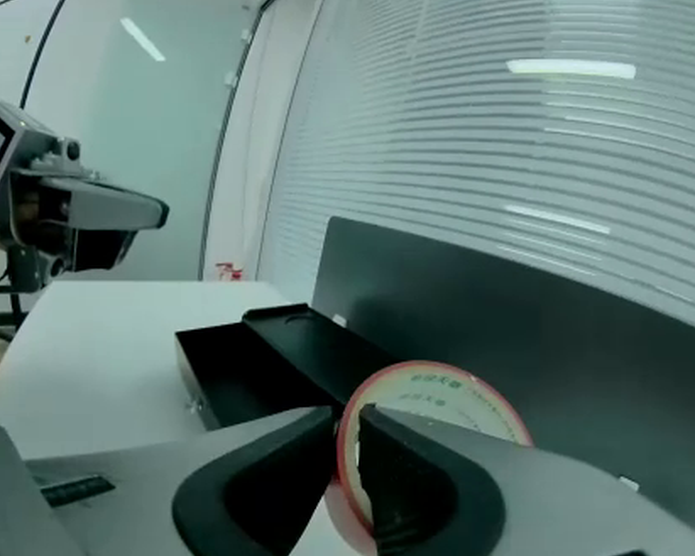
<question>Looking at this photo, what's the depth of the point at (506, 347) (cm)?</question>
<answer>29.1cm</answer>
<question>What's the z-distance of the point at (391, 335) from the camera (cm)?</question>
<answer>42.5cm</answer>
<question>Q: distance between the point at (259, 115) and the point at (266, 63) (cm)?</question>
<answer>37.4cm</answer>
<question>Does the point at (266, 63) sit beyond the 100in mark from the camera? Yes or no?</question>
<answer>no</answer>
